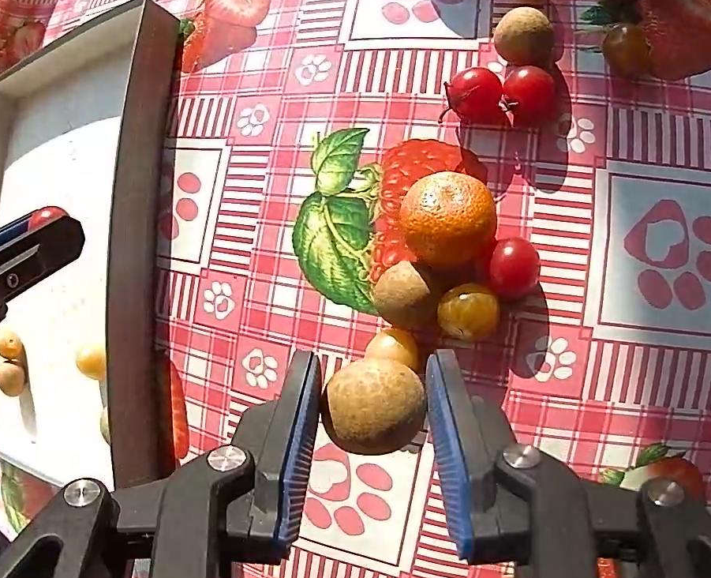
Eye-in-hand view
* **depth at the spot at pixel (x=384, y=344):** 7 inches
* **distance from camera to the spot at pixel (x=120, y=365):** 9 inches
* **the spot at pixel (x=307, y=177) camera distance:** 9 inches
